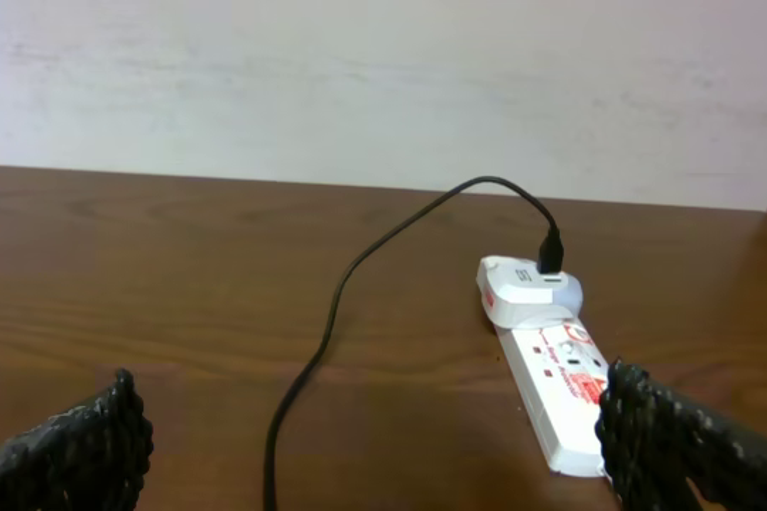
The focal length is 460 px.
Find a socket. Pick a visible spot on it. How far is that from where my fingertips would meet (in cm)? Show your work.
Where the fingertips would meet: at (362, 422), depth ≈ 9.5 cm
Socket: at (556, 372), depth ≈ 30.1 cm
Ahead = object depth - fingertip depth = 30.1 - 9.5 = 20.6 cm
Right of the fingertips ≈ 12.6 cm
Down from the fingertips ≈ 4.4 cm
Straight-line distance = √(ahead² + right² + down²) = √(20.6² + 12.6² + 4.4²) = 24.5 cm
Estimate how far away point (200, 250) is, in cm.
45.5
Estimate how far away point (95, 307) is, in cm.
37.2
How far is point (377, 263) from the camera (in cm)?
45.1
